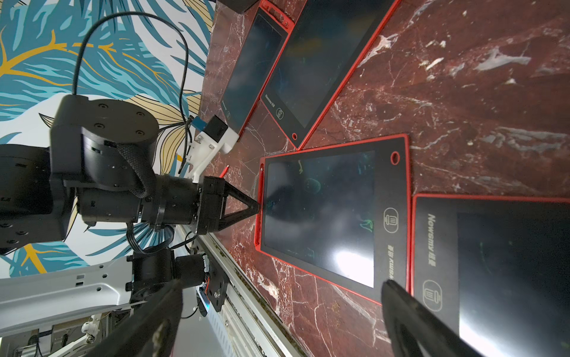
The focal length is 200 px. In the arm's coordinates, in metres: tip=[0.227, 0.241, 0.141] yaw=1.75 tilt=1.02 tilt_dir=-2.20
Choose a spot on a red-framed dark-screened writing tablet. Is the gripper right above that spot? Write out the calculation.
Red-framed dark-screened writing tablet: at (331, 222)
Spot straight below the gripper: (388, 258)
Gap right in the picture ≈ -0.058 m
Gap up in the picture ≈ 0.029 m
Picture right, in the arm's axes = (cos(yaw), sin(yaw)) = (cos(1.75), sin(1.75)) = (-0.178, 0.984)
Picture up, in the arm's axes = (-sin(yaw), cos(yaw)) = (-0.984, -0.178)
Move = gap right × picture right + gap up × picture up = -0.058 × (-0.178, 0.984) + 0.029 × (-0.984, -0.178) = (-0.018, -0.062) m
Goal = tip + move = (0.227, 0.241) + (-0.018, -0.062) = (0.209, 0.179) m
Length of the move = √((-0.018)² + (-0.062)²) = 0.065 m
Lined up (within 0.02 m)? 0.065 ≥ 0.02, so no
